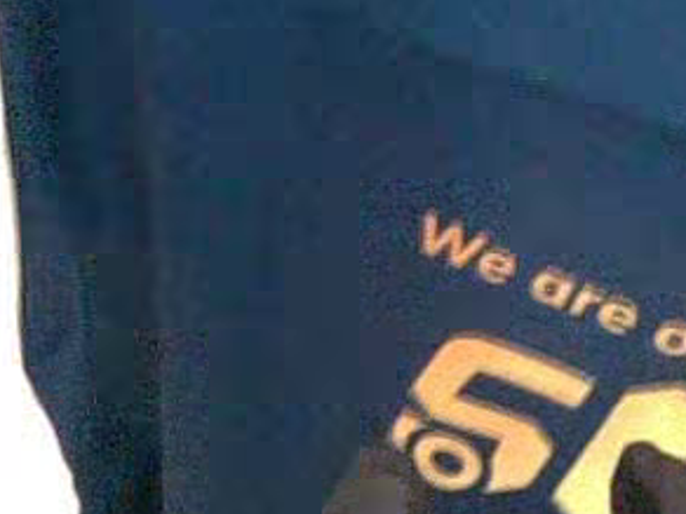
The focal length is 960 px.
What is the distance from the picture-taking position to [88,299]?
0.268 metres

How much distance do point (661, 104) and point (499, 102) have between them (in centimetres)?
3.7

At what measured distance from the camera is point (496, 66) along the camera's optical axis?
0.183 meters

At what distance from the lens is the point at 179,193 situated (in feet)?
0.744

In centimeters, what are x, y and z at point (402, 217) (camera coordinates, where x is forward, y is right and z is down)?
(21.0, 1.3, -0.9)

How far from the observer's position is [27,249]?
0.272 metres

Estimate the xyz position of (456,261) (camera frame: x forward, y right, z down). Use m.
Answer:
(0.214, 0.026, 0.001)

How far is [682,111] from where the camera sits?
0.159 m

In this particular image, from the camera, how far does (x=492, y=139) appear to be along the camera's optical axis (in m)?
0.194

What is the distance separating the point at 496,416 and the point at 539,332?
0.081 ft

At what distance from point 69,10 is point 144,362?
97mm

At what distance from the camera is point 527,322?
21.3 centimetres

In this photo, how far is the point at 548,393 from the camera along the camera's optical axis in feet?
0.703

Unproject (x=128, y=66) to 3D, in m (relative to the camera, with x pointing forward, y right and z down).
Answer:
(0.217, -0.046, -0.040)

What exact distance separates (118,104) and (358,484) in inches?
6.10

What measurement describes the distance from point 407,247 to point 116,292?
0.289 feet

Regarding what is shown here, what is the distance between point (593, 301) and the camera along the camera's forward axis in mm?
203
